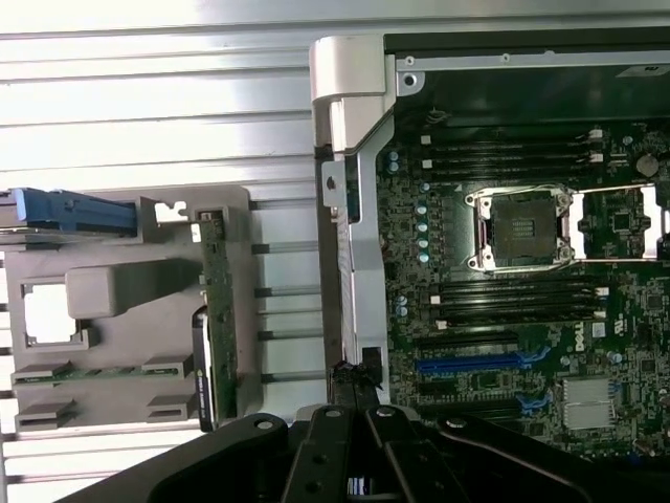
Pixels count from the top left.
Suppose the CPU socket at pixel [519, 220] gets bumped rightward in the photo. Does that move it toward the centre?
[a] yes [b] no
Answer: [b]
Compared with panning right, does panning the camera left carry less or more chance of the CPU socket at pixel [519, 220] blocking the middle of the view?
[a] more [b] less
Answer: [b]
